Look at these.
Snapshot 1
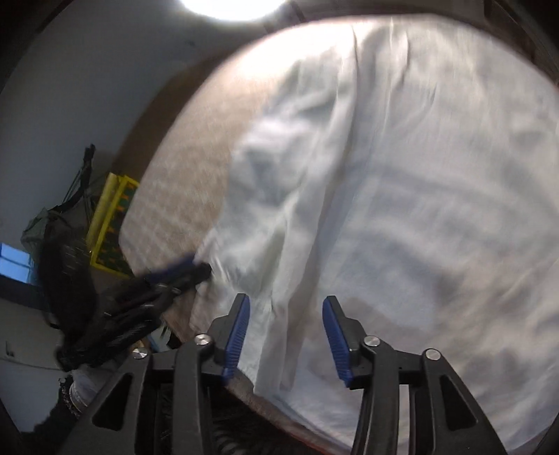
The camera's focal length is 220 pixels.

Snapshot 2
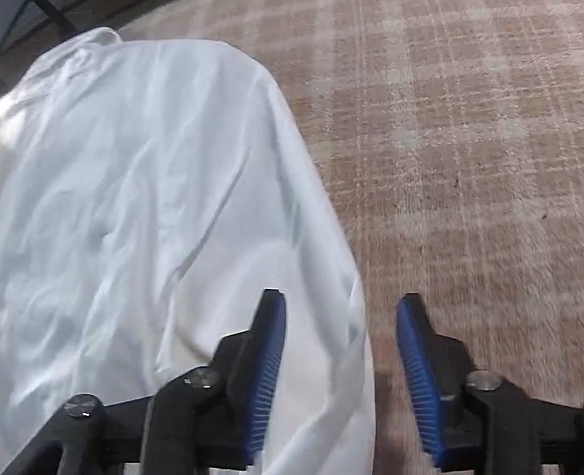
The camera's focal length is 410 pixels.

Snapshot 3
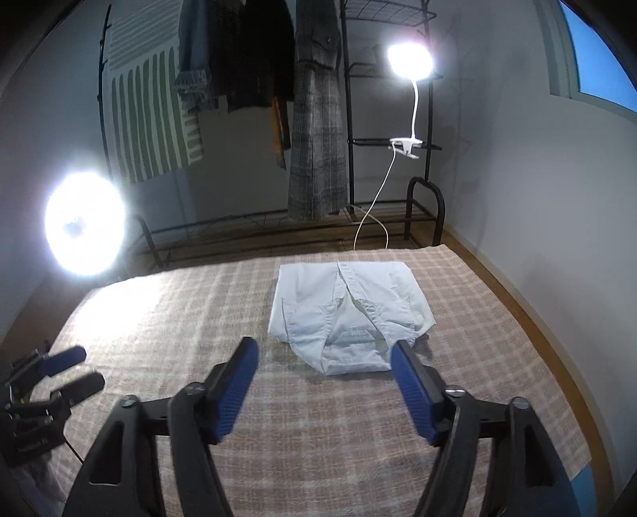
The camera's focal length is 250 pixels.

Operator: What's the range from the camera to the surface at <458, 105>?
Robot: 39.2 in.
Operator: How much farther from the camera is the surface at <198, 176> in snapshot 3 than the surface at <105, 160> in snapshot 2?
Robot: 43.1 in.
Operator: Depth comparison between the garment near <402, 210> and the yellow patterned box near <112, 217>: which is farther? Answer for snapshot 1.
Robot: The yellow patterned box.
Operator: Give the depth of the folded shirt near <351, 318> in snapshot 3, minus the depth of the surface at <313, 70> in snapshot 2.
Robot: 7.5 in.
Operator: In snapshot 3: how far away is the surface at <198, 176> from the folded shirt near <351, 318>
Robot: 55.9 in.
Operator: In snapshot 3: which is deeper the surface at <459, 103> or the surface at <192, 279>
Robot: The surface at <459, 103>.
